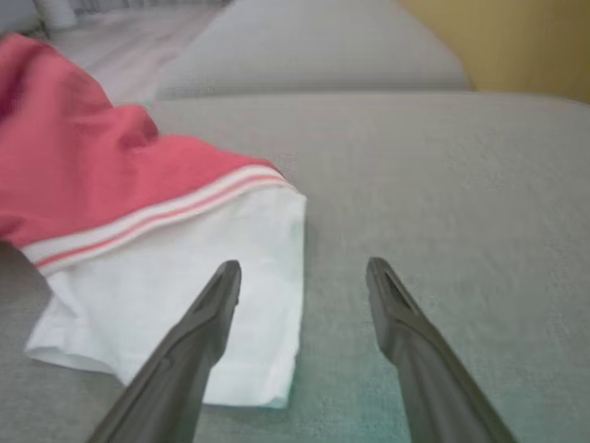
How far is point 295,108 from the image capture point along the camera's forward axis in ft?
1.069

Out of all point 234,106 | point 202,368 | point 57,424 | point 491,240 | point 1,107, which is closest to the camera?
point 202,368

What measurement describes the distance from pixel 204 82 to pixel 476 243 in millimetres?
492

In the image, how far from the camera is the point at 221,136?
27.7 centimetres

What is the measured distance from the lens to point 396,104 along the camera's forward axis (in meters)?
0.326

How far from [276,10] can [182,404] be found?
90.3cm

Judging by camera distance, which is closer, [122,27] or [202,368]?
[202,368]

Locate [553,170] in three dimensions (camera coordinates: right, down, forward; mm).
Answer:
(195, -39, 234)

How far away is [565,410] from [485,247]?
0.086 meters

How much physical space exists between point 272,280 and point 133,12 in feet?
12.636

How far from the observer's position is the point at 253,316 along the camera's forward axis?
14.7 cm

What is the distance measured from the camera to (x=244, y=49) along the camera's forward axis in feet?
1.907

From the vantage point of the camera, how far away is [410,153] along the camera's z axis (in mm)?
250

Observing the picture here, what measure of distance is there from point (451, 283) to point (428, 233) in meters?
0.036

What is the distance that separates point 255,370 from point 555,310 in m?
0.148

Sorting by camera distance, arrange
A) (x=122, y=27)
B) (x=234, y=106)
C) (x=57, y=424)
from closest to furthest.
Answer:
(x=57, y=424), (x=234, y=106), (x=122, y=27)

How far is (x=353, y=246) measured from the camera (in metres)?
0.179

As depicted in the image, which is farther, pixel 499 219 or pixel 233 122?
pixel 233 122

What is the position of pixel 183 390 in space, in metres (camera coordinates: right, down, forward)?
(-0.024, 0.036, 0.065)

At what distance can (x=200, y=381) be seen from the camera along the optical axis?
0.239ft

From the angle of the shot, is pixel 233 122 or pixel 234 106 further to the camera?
pixel 234 106

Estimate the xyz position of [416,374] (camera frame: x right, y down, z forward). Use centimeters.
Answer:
(2.7, 3.4, 6.7)

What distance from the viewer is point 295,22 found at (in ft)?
2.208
